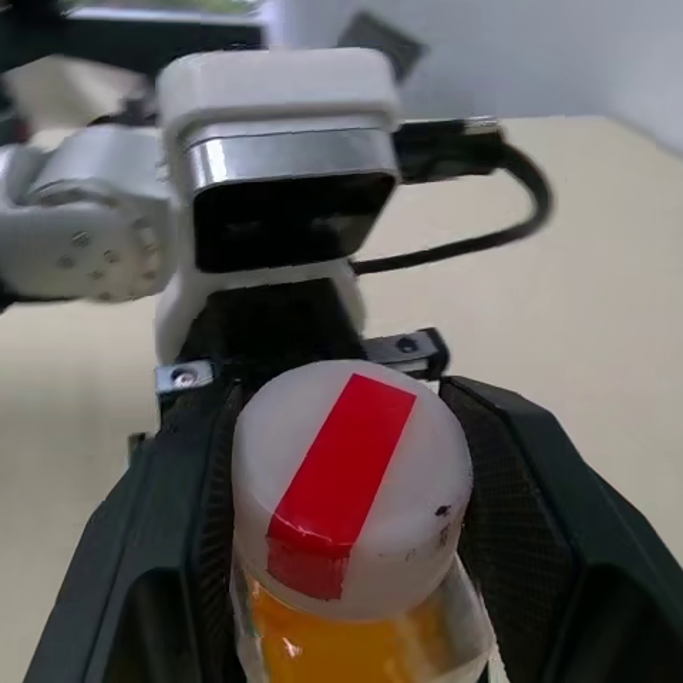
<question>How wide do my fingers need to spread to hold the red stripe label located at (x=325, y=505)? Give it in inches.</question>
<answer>approx. 0.5 inches</answer>
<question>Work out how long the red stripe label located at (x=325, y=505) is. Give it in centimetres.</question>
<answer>approx. 3.5 centimetres</answer>
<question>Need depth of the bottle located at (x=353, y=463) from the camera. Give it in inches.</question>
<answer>approx. 3.2 inches</answer>
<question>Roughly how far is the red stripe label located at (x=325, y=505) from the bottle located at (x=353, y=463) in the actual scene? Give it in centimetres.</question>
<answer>approx. 0.8 centimetres</answer>
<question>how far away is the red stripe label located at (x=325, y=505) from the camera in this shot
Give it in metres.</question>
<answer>approx. 0.078 metres</answer>
